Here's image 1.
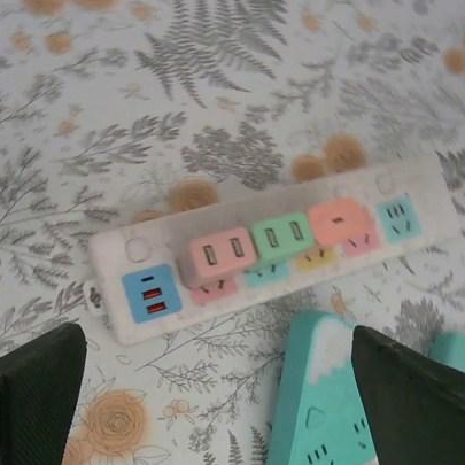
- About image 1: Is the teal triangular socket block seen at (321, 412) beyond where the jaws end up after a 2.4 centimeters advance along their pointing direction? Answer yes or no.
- Yes
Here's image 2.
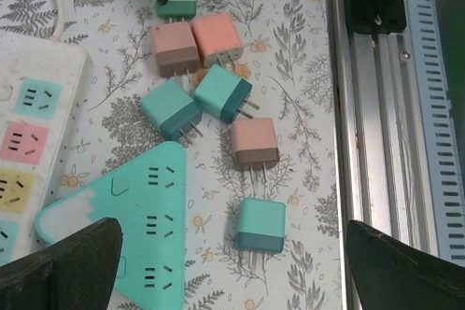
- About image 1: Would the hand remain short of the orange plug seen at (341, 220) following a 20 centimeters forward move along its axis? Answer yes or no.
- No
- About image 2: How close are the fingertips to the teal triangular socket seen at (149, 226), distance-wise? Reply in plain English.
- 16.8 centimeters from the fingertips.
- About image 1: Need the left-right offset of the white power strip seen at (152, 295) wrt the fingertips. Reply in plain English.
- Something like 4.3 centimeters to the left.
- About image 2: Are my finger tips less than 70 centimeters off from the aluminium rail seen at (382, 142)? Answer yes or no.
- Yes
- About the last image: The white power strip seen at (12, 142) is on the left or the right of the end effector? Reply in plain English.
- The answer is left.
